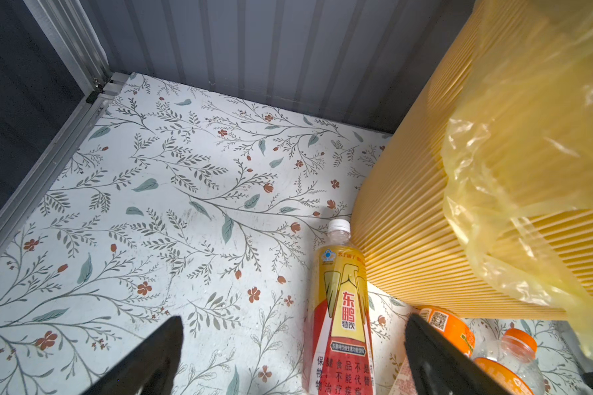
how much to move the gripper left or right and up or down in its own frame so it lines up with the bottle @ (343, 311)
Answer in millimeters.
The gripper should go 55 millimeters to the right and 117 millimeters down.

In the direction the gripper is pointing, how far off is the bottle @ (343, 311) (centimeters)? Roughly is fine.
The bottle @ (343, 311) is 10 centimeters ahead.

